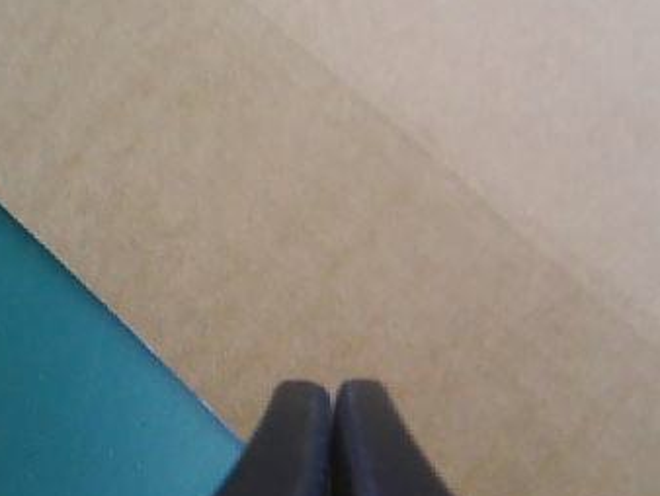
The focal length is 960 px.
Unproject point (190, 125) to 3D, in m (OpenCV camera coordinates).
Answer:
(-0.043, -0.037, 0.293)

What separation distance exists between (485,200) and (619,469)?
0.269ft

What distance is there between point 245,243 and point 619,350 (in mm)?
110

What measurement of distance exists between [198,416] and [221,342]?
0.023m

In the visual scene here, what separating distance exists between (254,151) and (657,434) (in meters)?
0.138

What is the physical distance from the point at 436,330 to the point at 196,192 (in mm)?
82

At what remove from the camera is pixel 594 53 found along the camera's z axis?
0.294m

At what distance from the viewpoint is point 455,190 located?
11.15 inches

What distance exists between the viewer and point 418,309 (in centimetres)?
27.5

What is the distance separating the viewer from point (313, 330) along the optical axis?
0.277 meters

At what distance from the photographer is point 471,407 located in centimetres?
26.9

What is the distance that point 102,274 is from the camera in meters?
0.288

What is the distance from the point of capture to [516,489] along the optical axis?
0.865 feet

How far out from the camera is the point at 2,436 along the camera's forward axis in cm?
28.5

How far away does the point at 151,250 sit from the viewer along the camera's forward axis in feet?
0.941

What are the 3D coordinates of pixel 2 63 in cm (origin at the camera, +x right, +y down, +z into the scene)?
(-10.3, -5.8, 30.2)

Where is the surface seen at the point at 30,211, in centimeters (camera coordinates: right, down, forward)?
(-9.1, -1.1, 29.3)

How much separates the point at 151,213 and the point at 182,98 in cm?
3.7
